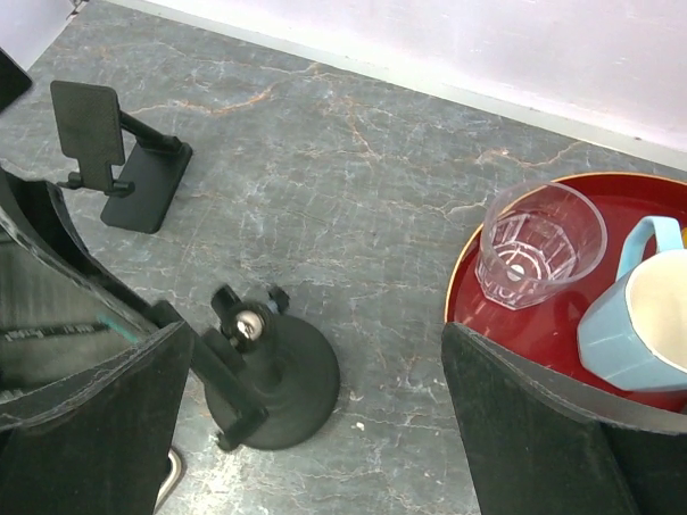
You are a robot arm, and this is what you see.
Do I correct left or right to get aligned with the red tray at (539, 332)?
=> Right
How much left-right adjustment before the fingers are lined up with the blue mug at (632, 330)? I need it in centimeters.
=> Right by 19.0 cm
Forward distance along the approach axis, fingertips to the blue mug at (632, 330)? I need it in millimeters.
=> 64 mm
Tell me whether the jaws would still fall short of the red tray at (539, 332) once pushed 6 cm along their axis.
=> Yep
